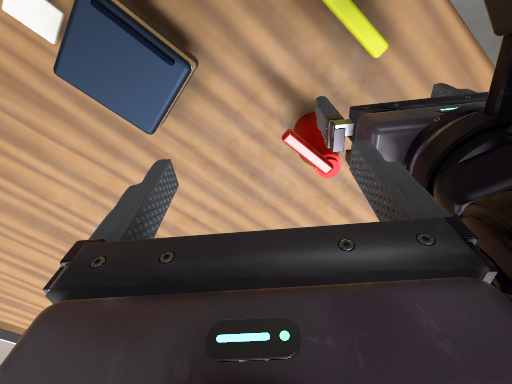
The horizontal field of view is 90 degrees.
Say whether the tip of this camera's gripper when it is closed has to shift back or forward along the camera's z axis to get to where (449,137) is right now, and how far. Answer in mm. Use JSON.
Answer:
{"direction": "back", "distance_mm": 29}

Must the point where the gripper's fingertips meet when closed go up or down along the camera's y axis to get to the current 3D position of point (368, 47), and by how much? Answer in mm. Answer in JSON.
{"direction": "up", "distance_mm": 189}

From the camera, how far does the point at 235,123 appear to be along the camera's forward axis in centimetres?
45.1

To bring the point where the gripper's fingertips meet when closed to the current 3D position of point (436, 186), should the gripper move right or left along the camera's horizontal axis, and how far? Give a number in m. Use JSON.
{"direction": "right", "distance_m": 0.093}

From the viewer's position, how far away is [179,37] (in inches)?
14.92

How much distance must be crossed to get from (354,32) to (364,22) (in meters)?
0.02

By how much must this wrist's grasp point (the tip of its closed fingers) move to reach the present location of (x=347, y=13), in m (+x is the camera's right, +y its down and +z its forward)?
(0.119, -0.221, 0.182)

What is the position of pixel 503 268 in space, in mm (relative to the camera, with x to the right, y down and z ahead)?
(89, 27, 92)

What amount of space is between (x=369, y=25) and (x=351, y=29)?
0.02 m

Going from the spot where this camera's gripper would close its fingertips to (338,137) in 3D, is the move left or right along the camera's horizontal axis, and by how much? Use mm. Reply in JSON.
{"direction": "right", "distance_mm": 61}

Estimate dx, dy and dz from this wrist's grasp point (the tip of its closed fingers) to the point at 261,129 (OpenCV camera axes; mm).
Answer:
(7, -93, 294)

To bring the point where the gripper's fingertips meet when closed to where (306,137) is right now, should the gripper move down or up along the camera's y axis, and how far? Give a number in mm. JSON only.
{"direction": "up", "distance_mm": 63}

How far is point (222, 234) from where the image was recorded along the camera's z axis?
79 millimetres

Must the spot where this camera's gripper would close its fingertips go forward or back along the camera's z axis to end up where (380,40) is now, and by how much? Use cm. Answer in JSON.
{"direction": "forward", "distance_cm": 19.9}

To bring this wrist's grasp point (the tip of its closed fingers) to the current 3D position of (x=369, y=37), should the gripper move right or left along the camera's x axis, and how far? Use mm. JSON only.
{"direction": "right", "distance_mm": 156}

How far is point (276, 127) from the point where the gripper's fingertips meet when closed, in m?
0.31

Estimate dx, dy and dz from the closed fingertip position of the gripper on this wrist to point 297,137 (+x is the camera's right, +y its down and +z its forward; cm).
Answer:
(4.7, -4.8, 14.8)

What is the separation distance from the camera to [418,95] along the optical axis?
42.0 centimetres

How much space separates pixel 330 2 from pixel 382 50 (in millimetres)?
100

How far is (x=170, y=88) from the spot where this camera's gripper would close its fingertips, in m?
0.24
